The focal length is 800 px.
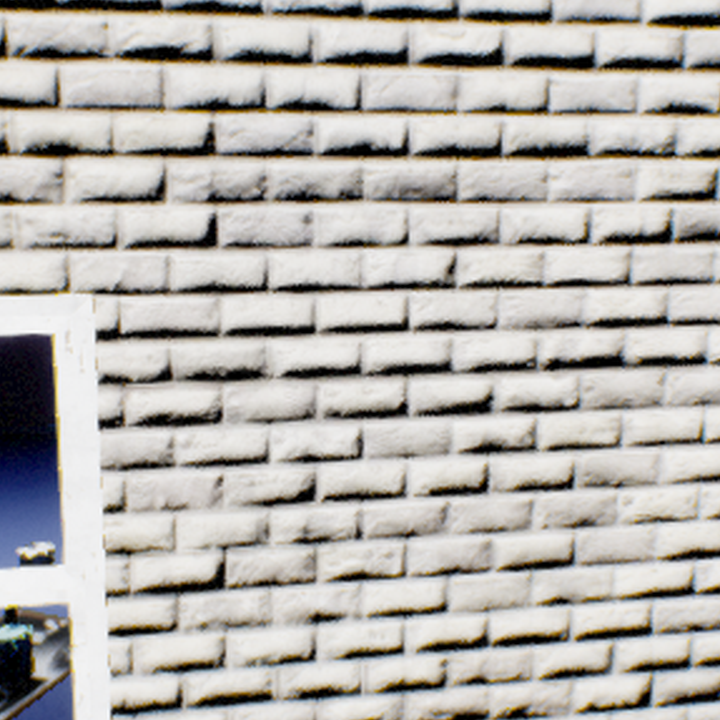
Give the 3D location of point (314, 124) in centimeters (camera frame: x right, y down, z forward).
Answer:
(-13, -62, 209)

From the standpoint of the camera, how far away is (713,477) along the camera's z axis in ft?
8.18

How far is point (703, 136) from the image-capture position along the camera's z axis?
234cm

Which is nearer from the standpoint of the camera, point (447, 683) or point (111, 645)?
point (111, 645)

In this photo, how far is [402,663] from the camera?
7.73 ft

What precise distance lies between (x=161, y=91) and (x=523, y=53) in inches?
38.0

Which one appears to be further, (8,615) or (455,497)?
(8,615)

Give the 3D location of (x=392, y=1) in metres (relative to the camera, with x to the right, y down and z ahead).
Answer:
(0.07, -0.93, 2.10)

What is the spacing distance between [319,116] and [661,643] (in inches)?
73.1

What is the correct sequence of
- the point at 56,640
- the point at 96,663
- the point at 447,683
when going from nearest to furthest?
the point at 96,663, the point at 447,683, the point at 56,640

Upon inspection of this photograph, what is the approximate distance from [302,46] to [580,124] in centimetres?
79

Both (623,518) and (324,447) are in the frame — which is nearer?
(324,447)

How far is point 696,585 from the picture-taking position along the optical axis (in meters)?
2.53

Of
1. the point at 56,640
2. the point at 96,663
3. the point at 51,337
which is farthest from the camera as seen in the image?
the point at 51,337

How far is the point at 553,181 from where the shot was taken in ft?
7.41

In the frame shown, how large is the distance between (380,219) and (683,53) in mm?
959

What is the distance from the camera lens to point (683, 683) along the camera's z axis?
2.57 meters

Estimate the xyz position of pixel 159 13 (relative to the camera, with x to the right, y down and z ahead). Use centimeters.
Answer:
(-51, -87, 197)

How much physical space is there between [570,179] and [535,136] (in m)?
0.15

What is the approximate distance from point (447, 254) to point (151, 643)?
1.35 metres

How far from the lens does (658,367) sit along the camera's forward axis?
2406mm

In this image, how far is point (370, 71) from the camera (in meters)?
2.11

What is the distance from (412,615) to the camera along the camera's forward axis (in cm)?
234
